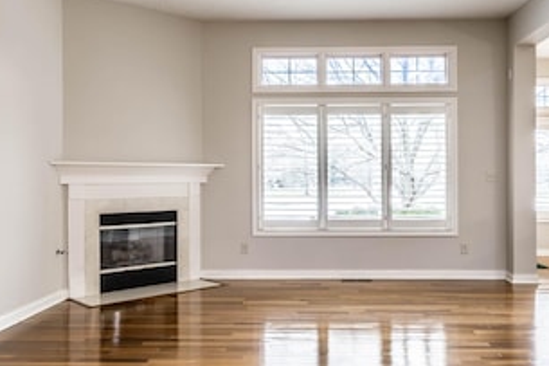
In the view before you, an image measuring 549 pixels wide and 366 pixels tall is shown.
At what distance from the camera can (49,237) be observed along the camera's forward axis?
507 centimetres

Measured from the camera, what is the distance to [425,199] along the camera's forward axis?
247 inches

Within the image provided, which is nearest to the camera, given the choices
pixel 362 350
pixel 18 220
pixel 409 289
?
pixel 362 350

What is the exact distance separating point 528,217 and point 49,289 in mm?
4914

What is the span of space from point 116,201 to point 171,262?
96cm

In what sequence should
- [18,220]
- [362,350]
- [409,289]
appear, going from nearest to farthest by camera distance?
[362,350] → [18,220] → [409,289]

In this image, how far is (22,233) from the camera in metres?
4.64

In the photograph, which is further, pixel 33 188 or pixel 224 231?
pixel 224 231

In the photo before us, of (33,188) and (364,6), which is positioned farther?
(364,6)

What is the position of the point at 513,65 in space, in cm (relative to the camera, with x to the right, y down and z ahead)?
(264, -128, 596)

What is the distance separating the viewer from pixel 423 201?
20.6ft

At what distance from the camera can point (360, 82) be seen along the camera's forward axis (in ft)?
20.8

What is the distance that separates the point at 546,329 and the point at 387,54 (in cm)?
351

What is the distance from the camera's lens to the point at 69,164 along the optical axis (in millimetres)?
5188

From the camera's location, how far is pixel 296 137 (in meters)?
6.39

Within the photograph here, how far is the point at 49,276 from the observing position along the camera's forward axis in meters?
5.07

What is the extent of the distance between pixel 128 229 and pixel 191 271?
35.2 inches

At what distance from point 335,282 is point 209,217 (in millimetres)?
1616

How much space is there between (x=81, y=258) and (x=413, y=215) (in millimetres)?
3574

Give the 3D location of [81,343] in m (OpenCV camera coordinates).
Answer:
(-1.33, 1.12, 3.88)

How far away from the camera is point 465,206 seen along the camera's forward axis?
244 inches

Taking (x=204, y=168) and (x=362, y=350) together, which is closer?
(x=362, y=350)

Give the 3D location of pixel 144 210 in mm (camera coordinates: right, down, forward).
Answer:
(-1346, 286, 5842)
